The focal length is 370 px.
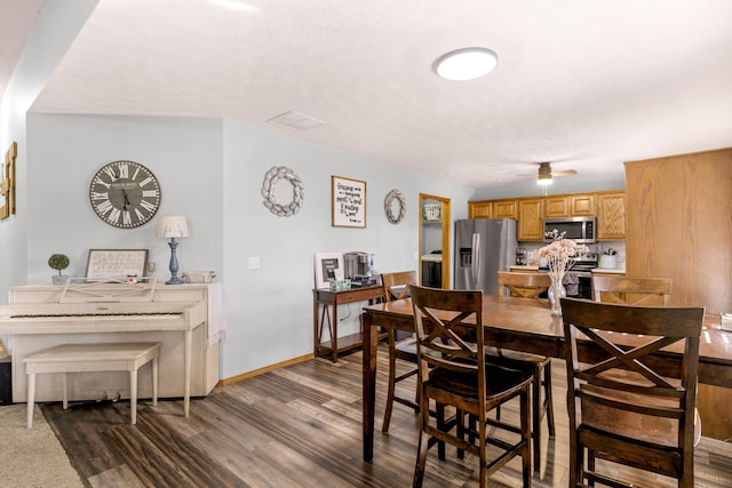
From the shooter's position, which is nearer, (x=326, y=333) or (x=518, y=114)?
(x=518, y=114)

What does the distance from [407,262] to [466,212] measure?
192 cm

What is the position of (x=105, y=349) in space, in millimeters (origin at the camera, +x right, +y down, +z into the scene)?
(-1876, 758, 2686)

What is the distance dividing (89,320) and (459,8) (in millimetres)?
3040

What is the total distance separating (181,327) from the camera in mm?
2686

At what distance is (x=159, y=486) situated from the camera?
1.91 meters

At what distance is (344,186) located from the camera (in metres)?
4.43

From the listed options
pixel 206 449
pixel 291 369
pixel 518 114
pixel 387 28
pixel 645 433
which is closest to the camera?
pixel 645 433

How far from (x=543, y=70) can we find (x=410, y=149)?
205cm

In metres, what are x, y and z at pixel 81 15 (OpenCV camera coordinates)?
(-1.46, -1.17, 1.91)

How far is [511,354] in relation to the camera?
2.30 meters

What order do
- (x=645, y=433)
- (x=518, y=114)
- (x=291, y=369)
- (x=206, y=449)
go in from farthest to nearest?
(x=291, y=369), (x=518, y=114), (x=206, y=449), (x=645, y=433)

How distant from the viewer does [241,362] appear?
11.3 ft

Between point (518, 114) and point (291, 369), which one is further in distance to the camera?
point (291, 369)

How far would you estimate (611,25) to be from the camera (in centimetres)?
183

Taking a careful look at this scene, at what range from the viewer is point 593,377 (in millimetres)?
1395

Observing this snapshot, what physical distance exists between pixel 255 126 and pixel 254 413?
8.13ft

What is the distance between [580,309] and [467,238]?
494 centimetres

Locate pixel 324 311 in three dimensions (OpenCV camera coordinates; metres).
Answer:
(-0.47, 0.75, 4.16)

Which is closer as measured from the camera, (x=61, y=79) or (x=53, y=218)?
(x=61, y=79)

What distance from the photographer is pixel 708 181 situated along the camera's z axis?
342 centimetres

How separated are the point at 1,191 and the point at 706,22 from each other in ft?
19.8

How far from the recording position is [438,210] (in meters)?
6.91
